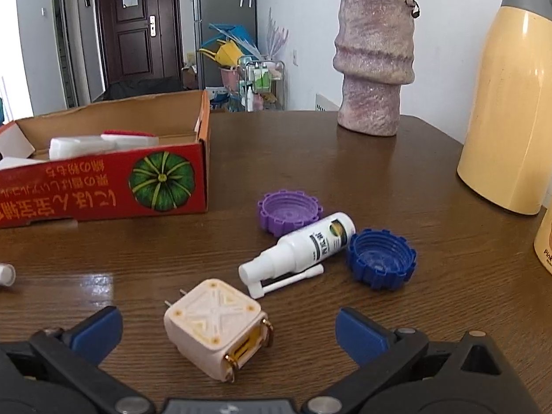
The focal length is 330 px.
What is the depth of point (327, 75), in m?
1.26
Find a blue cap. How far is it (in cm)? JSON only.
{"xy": [381, 258], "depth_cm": 23.0}
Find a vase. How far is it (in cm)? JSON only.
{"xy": [374, 60], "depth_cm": 40.0}
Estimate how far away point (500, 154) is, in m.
0.28
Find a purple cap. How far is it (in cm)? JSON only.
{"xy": [289, 212], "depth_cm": 27.2}
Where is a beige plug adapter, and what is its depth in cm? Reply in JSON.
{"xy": [218, 328], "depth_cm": 15.9}
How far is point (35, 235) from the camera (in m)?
0.28
